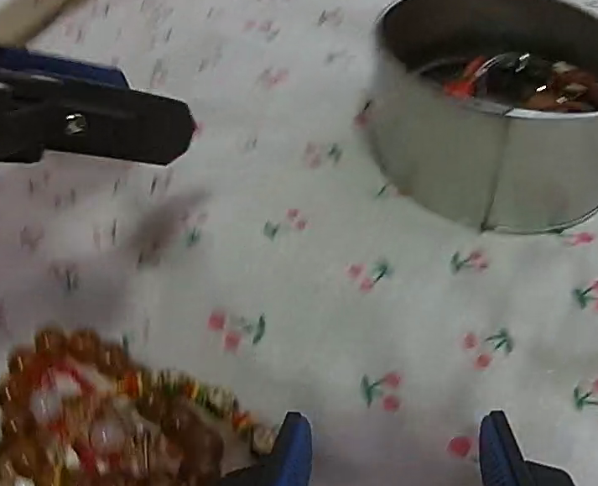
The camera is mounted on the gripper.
### Which of pixel (3, 415) and pixel (12, 83) is the camera farther from?
Pixel (3, 415), by depth.

